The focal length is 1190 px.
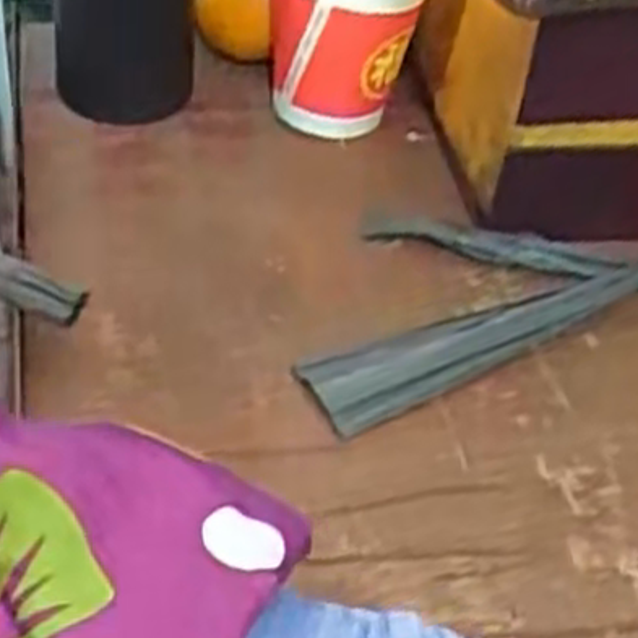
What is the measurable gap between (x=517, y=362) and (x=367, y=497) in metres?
0.092

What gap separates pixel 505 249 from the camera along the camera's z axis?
1.662 ft

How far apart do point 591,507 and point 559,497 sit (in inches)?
0.44

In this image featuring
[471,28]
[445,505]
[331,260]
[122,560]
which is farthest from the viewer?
[471,28]

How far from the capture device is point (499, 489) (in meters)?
0.422

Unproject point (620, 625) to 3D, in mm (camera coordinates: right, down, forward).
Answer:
(96, 98, 384)

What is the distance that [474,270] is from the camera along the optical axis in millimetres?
505

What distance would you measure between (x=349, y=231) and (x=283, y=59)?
0.316 ft

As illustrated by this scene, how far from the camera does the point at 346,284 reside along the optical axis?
1.612 feet

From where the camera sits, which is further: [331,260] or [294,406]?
[331,260]

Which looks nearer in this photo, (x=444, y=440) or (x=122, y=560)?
(x=122, y=560)

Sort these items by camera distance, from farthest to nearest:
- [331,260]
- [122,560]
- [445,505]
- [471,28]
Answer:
1. [471,28]
2. [331,260]
3. [445,505]
4. [122,560]

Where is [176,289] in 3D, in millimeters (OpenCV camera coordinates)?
(-56, -11, 464)

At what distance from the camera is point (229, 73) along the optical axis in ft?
1.938

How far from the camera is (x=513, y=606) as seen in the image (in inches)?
15.14

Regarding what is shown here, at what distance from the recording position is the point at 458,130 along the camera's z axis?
57.5 centimetres

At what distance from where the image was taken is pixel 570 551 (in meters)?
0.404

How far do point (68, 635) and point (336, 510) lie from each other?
0.206 m

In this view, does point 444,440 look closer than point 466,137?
Yes

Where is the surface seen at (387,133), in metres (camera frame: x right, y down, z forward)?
(0.032, -0.088, 0.583)

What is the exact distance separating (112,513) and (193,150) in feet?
1.164

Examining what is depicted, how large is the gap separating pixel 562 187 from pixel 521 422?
0.117m

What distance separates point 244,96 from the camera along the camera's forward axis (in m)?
0.585
